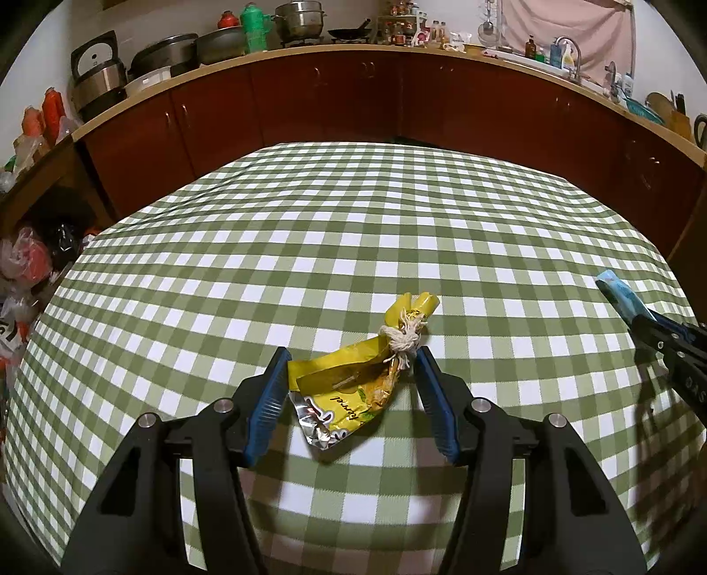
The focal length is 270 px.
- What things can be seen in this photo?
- There is a table with a checked cloth, a tied packet, black gripper fingers, cabinets, pots, bottles, a faucet and a pink curtain.
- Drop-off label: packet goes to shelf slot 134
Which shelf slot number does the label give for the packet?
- The label gives shelf slot 134 for the packet.
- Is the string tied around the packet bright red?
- No, the string is off-white.
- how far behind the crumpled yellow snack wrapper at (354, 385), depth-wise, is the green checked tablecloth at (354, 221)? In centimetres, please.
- I'd say 11.5 centimeters.
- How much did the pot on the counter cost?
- The photo can't show what the pot cost, so I can't tell.
